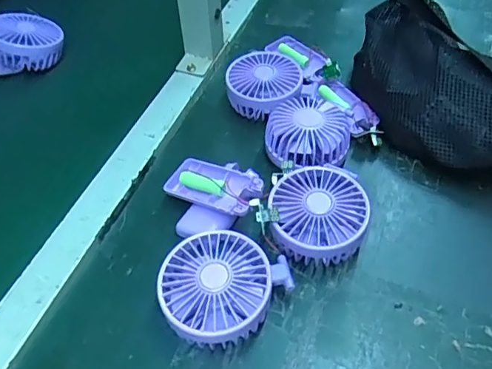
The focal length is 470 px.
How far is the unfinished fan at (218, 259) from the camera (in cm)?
40.3
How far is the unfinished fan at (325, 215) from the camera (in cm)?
42.0
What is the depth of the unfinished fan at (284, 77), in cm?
56.1
